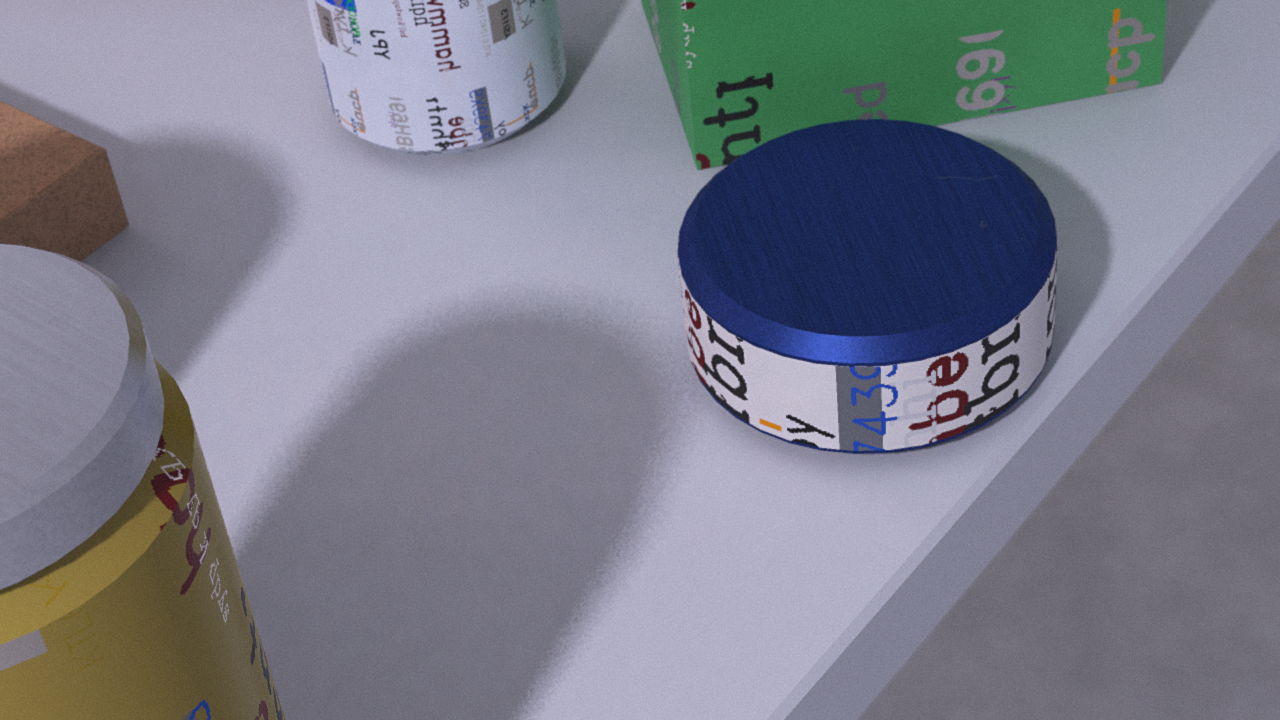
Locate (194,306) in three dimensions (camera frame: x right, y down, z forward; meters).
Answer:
(-0.110, -0.013, 0.573)

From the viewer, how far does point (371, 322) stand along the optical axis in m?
0.562

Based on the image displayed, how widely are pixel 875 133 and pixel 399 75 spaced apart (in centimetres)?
12.6

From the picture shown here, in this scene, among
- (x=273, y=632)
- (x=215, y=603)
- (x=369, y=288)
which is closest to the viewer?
(x=215, y=603)

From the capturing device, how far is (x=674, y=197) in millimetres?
587

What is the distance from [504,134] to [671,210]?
5.2cm

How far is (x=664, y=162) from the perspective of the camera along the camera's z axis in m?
0.598

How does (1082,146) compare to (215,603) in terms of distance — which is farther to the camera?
(1082,146)

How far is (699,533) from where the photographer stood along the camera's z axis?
50.0 cm

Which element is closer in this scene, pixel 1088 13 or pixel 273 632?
pixel 273 632

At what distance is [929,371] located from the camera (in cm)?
49.2

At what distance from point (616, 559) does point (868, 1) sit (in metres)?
0.162

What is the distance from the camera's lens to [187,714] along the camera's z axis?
0.348 m

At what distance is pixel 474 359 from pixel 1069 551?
0.953 m

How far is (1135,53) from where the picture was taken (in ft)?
1.950

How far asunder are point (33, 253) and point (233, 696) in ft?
0.245

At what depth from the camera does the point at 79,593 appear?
32.0 cm

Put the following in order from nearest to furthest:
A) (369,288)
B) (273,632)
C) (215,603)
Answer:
1. (215,603)
2. (273,632)
3. (369,288)

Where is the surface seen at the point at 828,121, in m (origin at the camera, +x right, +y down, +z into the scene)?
(0.048, -0.061, 0.591)

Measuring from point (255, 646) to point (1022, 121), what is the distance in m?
0.297

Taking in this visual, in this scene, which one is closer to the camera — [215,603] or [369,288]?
[215,603]

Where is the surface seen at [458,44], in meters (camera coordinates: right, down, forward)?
(-0.046, -0.079, 0.581)

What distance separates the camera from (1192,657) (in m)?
1.372
